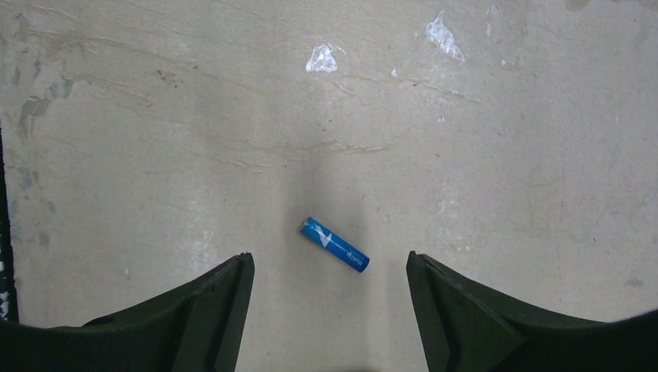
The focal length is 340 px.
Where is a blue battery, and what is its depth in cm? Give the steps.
Pixel: (313, 230)
Edge pixels: (303, 223), (366, 267)
Apparent span = sqrt((366 - 303)**2 + (267 - 223)**2) = 77 px
Physical span ~ 4.3 cm
Distance = focal length * physical span / apparent span = 340 * 4.3 / 77 = 19.0 cm
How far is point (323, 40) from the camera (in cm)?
18.9
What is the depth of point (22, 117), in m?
0.185
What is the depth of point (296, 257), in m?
0.196
